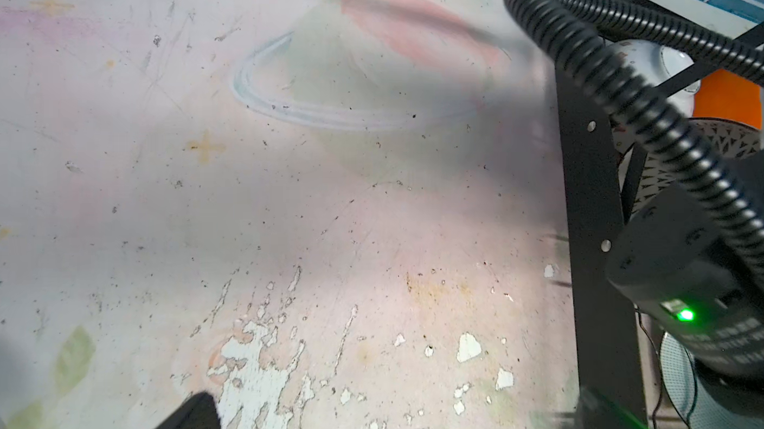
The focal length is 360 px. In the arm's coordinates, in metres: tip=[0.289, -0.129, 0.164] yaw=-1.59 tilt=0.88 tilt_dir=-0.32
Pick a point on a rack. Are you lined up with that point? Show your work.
Rack: pixel (590, 177)
Spot straight below the gripper: (303, 370)
Offset right in the image ≈ 0.209 m
Offset up in the image ≈ 0.130 m
Image right, in the arm's axes = (cos(yaw), sin(yaw)) = (cos(-1.59), sin(-1.59)) = (-0.019, -1.000)
Image up, in the arm's axes = (-sin(yaw), cos(yaw)) = (1.000, -0.019)
Move = offset right * image right + offset up * image up = 0.209 * (-0.019, -1.000) + 0.130 * (1.000, -0.019) = (0.126, -0.211) m
Target = tip + move = (0.289, -0.129) + (0.126, -0.211) = (0.415, -0.340) m
Length of the move = sqrt(0.126^2 + (-0.211)^2) = 0.246 m
Lined up (within 0.02 m)? 0.246 >= 0.02, so no
